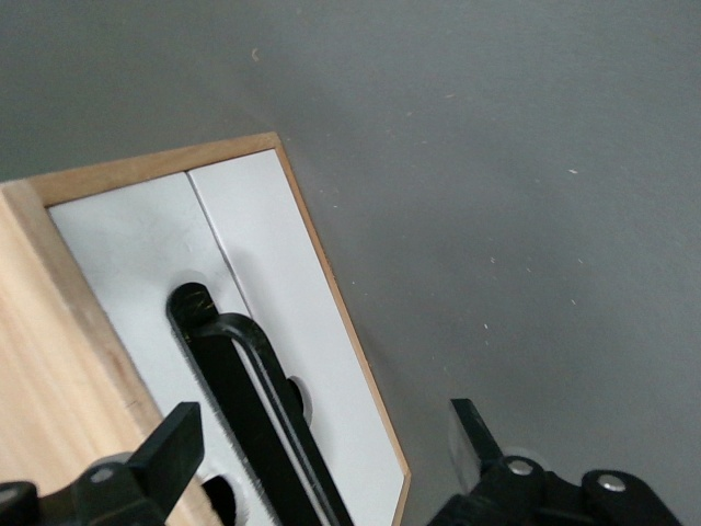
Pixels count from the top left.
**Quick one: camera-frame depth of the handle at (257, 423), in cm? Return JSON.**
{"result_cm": 22.2}

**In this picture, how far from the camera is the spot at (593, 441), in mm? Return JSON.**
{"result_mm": 347}

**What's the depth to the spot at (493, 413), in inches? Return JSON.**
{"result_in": 14.5}

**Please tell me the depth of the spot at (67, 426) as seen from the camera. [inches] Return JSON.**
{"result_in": 7.5}

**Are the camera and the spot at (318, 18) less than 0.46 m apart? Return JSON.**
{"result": true}

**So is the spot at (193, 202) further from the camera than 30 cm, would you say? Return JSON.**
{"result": false}

